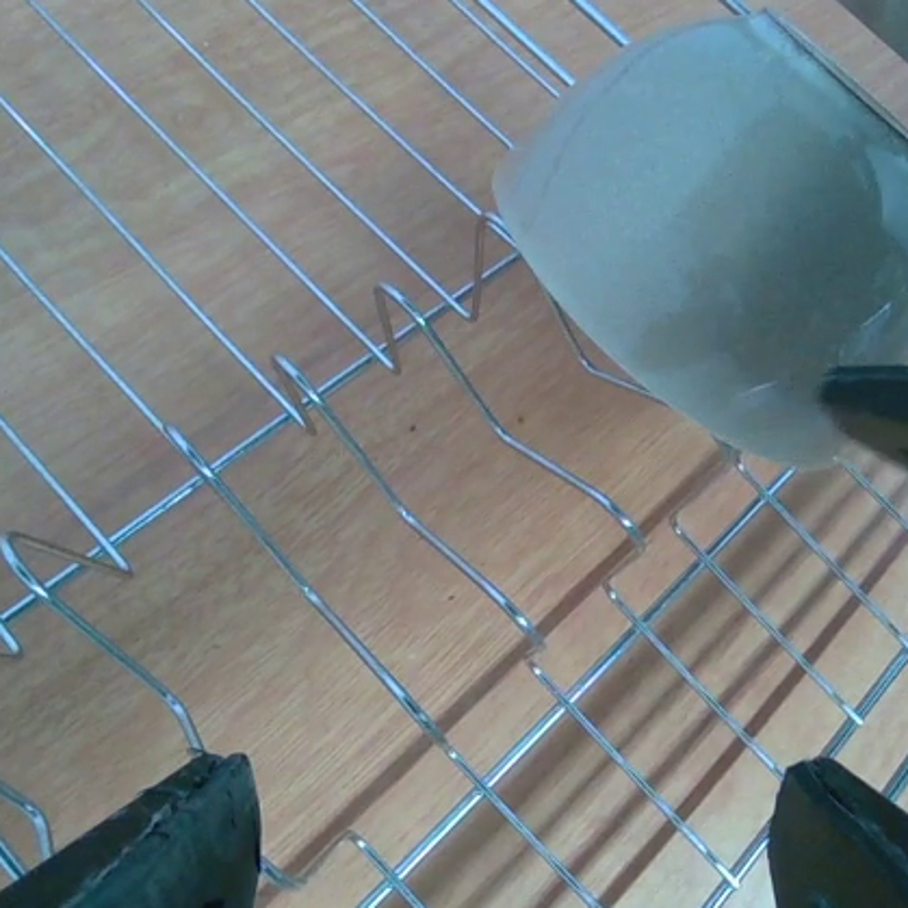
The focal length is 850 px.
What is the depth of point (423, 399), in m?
0.275
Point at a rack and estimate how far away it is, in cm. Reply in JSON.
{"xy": [432, 33], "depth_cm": 33.5}
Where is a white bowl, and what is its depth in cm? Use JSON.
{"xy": [724, 213], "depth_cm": 16.5}
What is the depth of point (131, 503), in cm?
24.4
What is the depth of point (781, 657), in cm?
26.9
